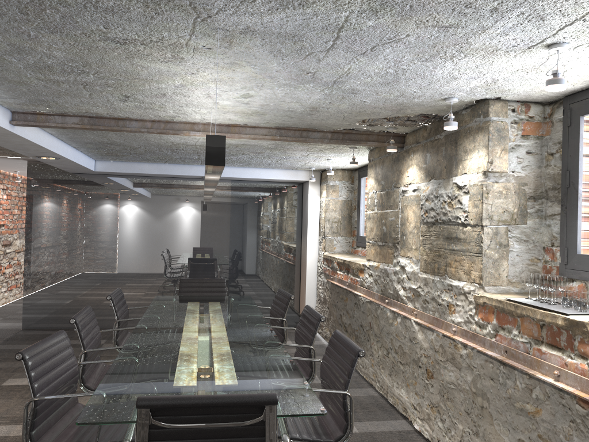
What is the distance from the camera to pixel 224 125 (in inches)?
149

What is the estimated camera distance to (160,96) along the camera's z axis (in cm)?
300

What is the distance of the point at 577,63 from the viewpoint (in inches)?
86.8

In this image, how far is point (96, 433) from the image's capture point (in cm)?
233

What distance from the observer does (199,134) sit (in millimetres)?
3721

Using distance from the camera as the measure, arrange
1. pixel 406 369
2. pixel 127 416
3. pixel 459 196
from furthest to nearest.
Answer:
pixel 406 369, pixel 459 196, pixel 127 416

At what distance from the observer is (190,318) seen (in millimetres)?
3764

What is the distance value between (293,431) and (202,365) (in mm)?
545

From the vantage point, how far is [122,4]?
173 cm

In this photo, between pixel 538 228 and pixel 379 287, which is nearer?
pixel 538 228

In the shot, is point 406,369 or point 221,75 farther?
point 406,369

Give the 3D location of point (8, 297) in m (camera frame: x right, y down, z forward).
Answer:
(-3.37, 0.90, 6.00)

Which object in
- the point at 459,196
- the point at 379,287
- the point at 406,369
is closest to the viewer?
the point at 459,196

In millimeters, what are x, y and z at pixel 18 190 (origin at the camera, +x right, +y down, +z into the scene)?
(-3369, -376, 6231)

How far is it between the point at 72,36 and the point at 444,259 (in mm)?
2418

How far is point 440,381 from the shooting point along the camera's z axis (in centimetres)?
323

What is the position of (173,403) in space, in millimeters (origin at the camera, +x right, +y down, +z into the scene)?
(-400, 604, 1687)

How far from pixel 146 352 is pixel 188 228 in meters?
4.21

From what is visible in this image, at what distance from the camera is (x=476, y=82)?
8.30 ft

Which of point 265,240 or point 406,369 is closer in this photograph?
point 406,369

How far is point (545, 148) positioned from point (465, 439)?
1712 mm

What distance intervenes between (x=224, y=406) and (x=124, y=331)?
2836mm

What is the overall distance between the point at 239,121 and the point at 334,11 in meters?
1.99
